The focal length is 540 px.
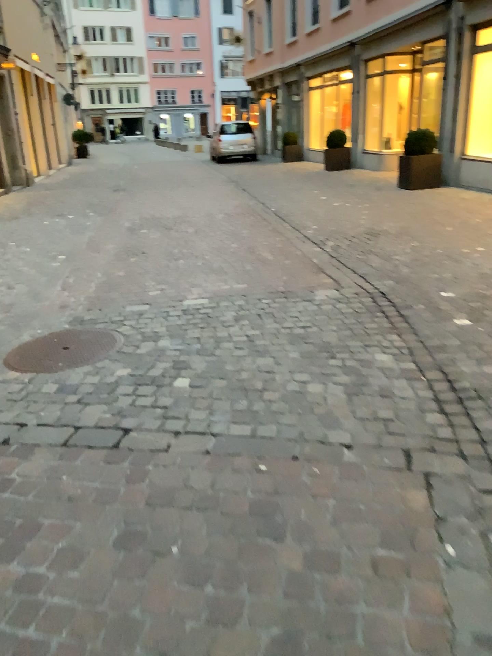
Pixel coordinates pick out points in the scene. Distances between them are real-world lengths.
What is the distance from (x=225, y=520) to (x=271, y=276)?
2.99 m

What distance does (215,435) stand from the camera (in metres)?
2.36

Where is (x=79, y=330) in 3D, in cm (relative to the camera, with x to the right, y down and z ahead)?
(-113, 7, 371)

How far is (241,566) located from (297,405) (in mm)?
1044

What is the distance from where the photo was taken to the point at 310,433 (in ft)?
7.72

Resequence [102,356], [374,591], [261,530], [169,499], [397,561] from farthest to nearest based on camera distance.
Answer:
1. [102,356]
2. [169,499]
3. [261,530]
4. [397,561]
5. [374,591]

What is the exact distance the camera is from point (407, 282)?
4.38m

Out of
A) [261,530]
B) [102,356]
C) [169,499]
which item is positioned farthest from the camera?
[102,356]

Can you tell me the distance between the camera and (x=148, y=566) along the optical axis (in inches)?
64.8

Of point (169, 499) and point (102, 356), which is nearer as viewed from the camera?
point (169, 499)

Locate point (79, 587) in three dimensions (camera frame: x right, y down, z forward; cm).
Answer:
(-48, 77, 158)

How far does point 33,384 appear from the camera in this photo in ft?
9.72

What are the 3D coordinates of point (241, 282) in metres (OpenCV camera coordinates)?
(-0.03, -0.32, 4.53)

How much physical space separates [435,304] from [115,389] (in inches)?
91.6

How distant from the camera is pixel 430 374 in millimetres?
2869

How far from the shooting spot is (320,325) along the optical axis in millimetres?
3562

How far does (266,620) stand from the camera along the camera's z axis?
1435mm

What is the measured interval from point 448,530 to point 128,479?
3.77 ft

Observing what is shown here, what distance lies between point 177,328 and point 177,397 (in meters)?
0.99

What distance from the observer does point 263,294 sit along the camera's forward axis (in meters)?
4.23

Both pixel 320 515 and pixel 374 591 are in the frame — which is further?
pixel 320 515

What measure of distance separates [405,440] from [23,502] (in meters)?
1.52
